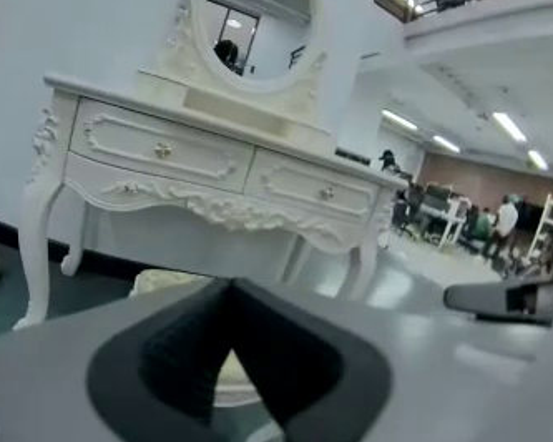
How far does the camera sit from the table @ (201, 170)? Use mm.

513 mm

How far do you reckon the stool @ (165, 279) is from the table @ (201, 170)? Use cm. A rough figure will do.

28 cm

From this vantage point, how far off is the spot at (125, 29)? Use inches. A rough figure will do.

23 in

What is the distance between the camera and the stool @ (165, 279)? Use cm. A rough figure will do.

58 cm

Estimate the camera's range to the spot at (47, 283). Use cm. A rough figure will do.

50 cm

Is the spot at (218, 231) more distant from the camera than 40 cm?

yes

